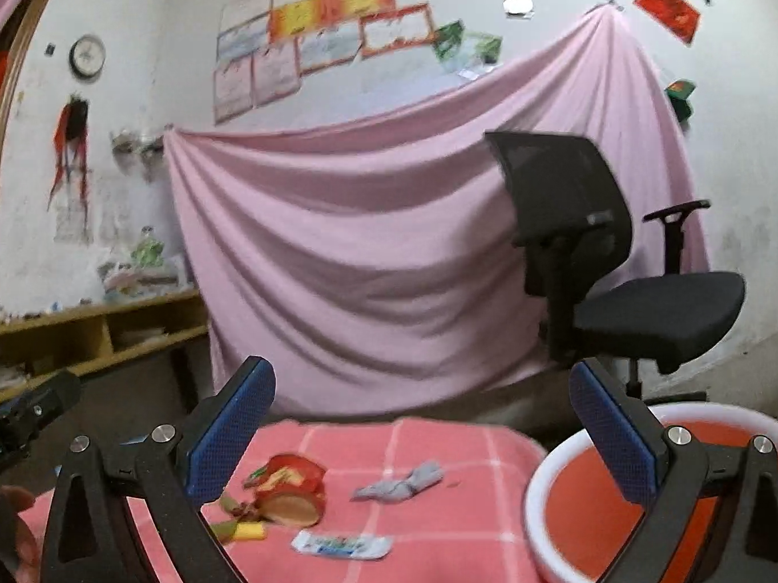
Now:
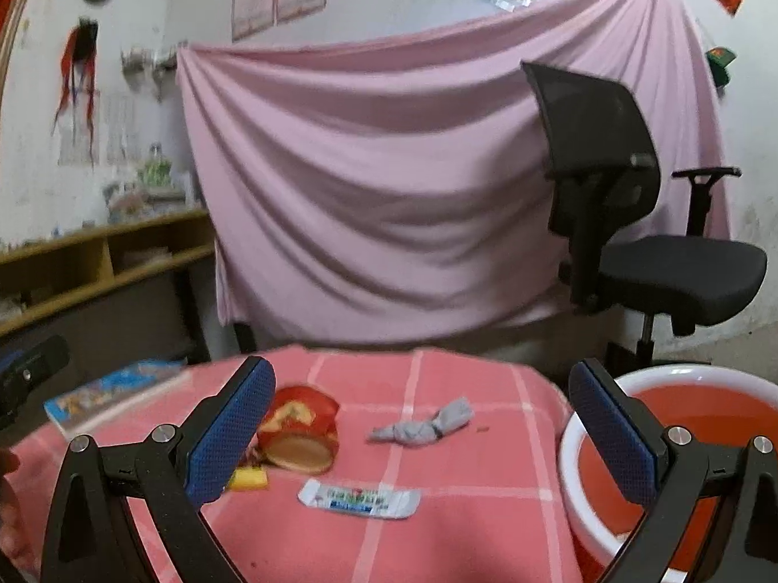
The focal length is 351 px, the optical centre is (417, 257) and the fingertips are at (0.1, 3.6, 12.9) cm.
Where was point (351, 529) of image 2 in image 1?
[335, 568]
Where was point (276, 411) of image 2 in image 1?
[271, 475]
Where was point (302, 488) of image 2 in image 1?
[294, 538]
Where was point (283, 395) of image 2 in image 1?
[276, 462]
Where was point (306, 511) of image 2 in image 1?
[298, 556]
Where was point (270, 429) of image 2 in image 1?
[266, 489]
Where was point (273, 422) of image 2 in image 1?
[268, 484]
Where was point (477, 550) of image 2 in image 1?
out of view
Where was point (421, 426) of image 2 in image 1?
[396, 484]
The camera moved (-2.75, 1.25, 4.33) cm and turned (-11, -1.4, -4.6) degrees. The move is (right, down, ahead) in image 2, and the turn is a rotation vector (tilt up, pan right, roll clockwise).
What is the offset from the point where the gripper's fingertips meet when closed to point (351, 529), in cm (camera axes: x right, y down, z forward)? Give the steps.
Match in image 1: (335, 568)
Lens distortion: too large to triangulate
Depth ≈ 15.9 cm
Right of the camera ≈ -3.9 cm
Down from the camera ≈ 16.1 cm
From the fingertips = (right, down, depth) - fingertips = (-3.9, 16.1, 15.9) - (0.1, 3.6, 12.9) = (-4.0, 12.5, 3.0) cm
Would the fingertips close on that exact spot? no
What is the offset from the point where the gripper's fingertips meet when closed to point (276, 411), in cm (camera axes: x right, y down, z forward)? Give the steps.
Match in image 1: (271, 475)
Lens distortion: too large to triangulate
Depth ≈ 23.3 cm
Right of the camera ≈ -10.7 cm
Down from the camera ≈ 11.8 cm
From the fingertips = (right, down, depth) - fingertips = (-10.7, 11.8, 23.3) - (0.1, 3.6, 12.9) = (-10.8, 8.2, 10.4) cm
Would the fingertips close on that exact spot? no
